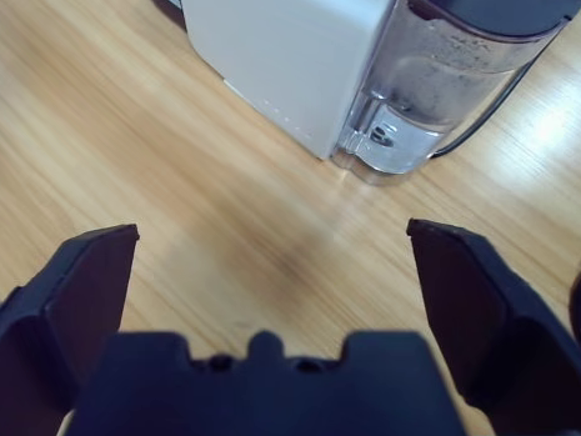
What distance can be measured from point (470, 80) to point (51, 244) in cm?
31.2

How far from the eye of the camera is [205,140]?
13.14 inches

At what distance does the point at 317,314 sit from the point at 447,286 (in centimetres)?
20.1

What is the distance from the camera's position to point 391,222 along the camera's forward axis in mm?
325

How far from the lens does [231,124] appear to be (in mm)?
342

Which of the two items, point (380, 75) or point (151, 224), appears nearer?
point (380, 75)

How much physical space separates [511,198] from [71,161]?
387mm

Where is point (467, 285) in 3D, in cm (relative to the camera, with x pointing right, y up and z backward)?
(4.2, -1.6, -9.1)

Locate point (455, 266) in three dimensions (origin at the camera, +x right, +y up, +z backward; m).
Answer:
(0.042, -0.013, -0.097)

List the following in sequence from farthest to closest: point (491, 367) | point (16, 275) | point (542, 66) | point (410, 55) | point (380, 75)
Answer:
point (542, 66) > point (16, 275) > point (380, 75) > point (410, 55) > point (491, 367)

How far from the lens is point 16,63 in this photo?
34.2 cm

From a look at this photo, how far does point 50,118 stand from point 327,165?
25.3 centimetres

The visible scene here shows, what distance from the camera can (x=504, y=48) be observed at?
0.603ft

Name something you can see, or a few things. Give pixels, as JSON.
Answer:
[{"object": "water tank", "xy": [455, 65]}]

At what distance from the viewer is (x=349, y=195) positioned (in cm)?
33.0

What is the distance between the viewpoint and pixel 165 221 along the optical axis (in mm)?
303

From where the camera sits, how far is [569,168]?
36.1 cm

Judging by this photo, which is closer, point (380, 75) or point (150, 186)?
point (380, 75)
